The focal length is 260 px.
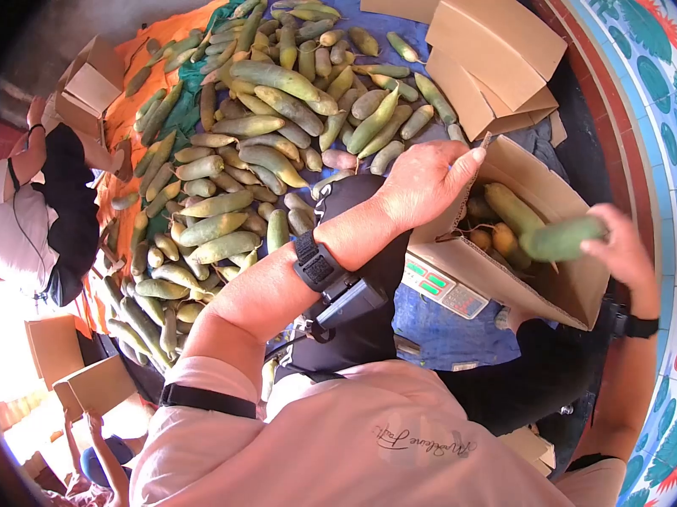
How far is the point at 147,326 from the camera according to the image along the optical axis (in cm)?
63.0

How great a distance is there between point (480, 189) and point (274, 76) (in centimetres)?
57.1

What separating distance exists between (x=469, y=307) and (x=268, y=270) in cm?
66.0

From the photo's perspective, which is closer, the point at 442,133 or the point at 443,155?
the point at 443,155

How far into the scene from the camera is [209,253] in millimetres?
653

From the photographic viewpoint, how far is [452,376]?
84.7 cm

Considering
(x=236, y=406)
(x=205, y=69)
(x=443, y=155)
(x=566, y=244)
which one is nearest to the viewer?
(x=236, y=406)

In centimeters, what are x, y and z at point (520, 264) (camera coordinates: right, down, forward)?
(40.2, 2.6, 47.5)

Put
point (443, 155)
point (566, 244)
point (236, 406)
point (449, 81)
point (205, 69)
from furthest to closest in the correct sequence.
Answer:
point (205, 69)
point (449, 81)
point (566, 244)
point (443, 155)
point (236, 406)

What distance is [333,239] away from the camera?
0.235m

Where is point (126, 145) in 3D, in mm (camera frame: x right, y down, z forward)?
(-935, -460, 775)

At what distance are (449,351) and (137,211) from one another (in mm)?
1217

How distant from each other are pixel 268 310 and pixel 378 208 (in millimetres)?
142

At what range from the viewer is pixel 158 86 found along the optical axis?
0.762 metres

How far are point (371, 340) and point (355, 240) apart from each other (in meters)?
0.178

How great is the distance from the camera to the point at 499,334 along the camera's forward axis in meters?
0.744

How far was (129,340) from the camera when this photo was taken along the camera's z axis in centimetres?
63.3

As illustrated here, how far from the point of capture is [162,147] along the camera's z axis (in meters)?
0.722

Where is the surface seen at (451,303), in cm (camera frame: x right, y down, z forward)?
(33.2, 15.0, 71.2)

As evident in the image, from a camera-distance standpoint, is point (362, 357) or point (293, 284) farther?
point (362, 357)

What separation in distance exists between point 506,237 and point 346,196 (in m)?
0.366

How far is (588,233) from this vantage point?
22.6cm

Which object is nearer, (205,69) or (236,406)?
(236,406)
